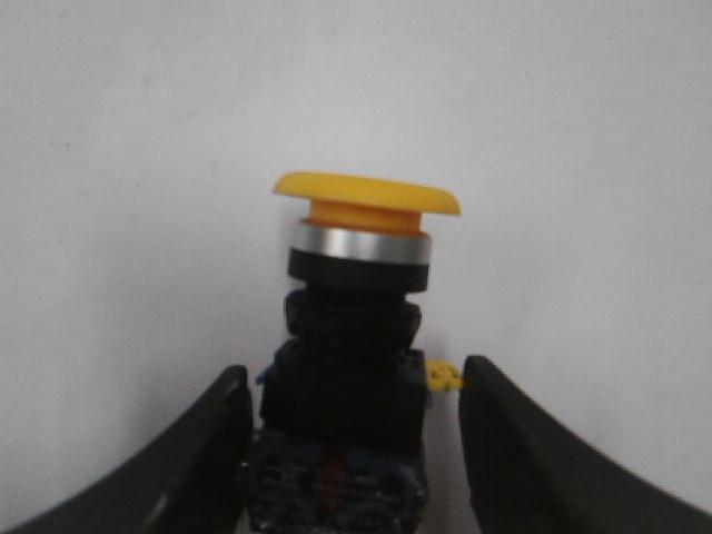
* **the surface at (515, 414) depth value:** 8.9 cm
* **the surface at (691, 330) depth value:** 16.5 cm
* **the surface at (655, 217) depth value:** 16.3 cm
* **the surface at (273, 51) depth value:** 14.8 cm
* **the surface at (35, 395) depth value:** 14.2 cm
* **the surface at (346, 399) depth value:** 11.6 cm
